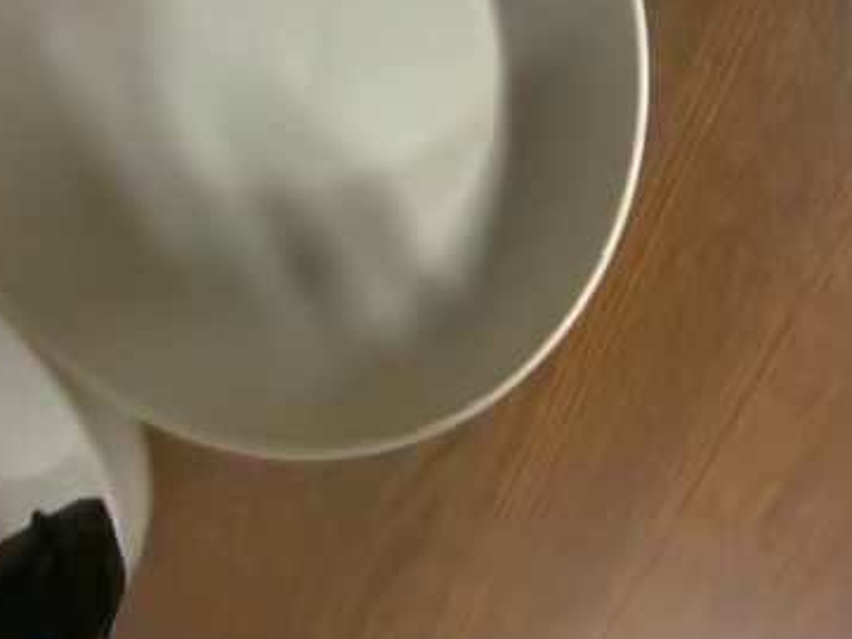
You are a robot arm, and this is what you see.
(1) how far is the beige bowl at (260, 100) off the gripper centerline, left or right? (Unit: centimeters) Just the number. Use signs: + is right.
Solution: -7.1
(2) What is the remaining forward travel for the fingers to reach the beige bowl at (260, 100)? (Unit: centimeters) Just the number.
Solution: 16.5
